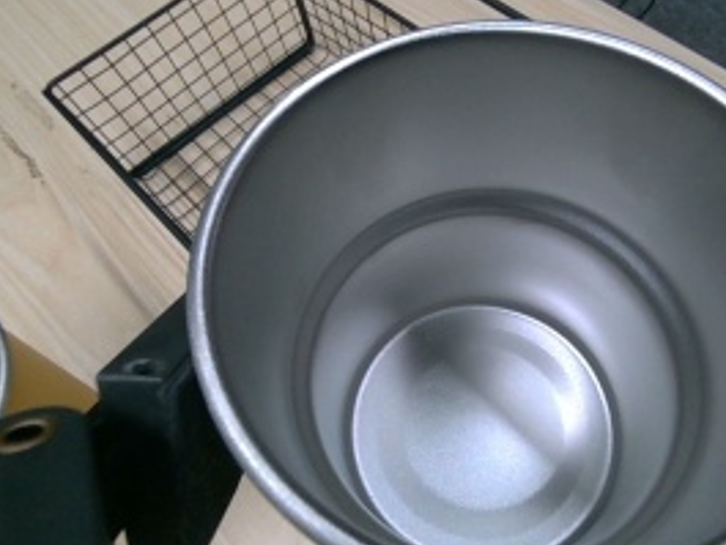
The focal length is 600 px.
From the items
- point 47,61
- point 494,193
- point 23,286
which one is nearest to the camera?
point 494,193

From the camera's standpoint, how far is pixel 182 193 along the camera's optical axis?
0.355 m

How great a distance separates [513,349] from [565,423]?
0.015 metres

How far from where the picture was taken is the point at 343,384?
3.85 inches

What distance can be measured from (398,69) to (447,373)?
5.4 cm

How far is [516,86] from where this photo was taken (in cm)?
7.6

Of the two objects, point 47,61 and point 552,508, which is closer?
point 552,508

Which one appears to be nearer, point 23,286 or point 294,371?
point 294,371

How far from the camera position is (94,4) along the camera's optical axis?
446mm

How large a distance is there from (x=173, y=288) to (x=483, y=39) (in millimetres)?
284

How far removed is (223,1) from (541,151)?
40.4 cm

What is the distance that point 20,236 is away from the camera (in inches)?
14.28

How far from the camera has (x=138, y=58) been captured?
16.24 inches

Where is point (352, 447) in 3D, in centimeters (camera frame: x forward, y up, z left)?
(9.9, -2.8, 0.1)

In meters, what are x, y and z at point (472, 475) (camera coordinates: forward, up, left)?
(0.097, -0.033, -0.018)

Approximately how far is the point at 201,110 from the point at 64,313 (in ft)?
0.471

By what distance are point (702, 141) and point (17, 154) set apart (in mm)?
415

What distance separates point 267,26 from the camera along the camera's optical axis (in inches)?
16.05

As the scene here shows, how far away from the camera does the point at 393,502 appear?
0.314 feet

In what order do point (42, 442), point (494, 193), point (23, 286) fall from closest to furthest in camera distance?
point (42, 442) < point (494, 193) < point (23, 286)

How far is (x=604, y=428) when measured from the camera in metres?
0.095

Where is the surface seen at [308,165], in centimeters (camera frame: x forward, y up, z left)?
(7.5, 1.3, 0.7)

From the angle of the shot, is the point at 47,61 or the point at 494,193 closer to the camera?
the point at 494,193
